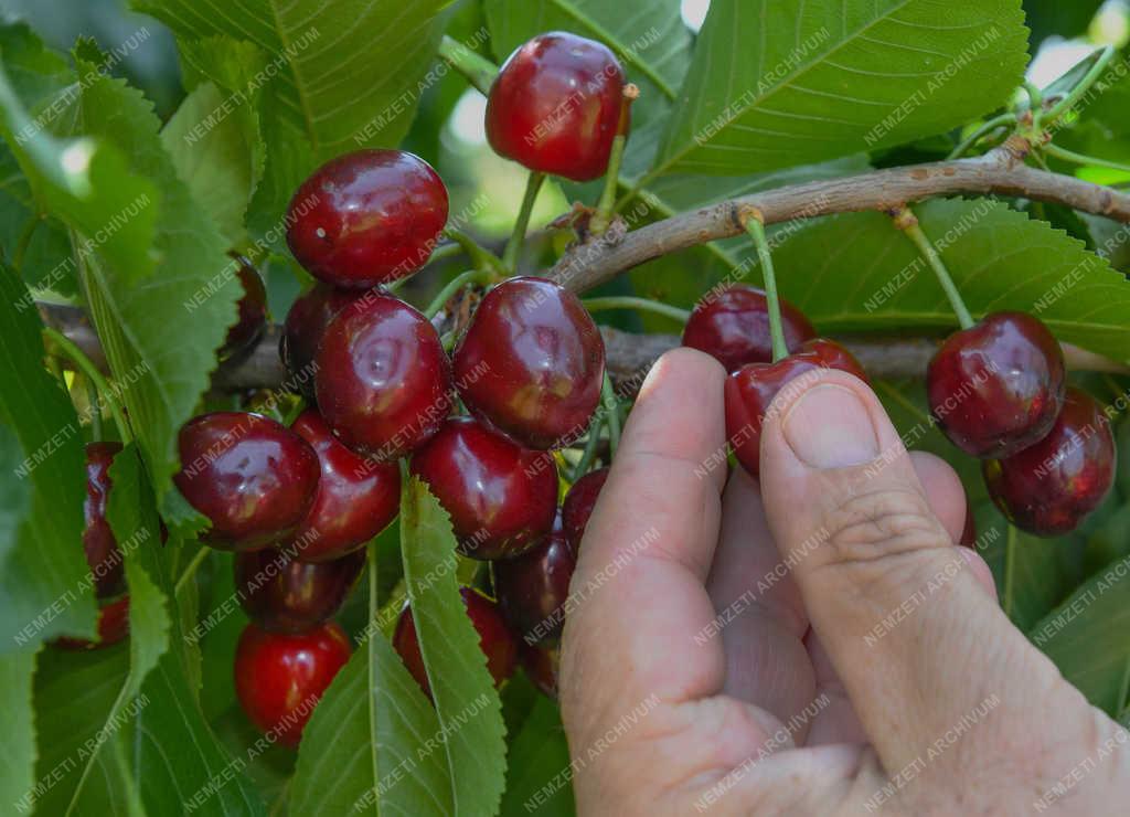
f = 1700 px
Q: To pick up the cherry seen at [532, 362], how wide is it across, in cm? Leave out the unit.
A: 2.5
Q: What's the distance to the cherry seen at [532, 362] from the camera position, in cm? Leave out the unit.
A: 24.0
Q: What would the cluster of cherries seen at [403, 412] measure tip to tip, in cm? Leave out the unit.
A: 11.3
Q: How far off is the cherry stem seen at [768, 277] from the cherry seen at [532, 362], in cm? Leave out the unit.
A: 4.5
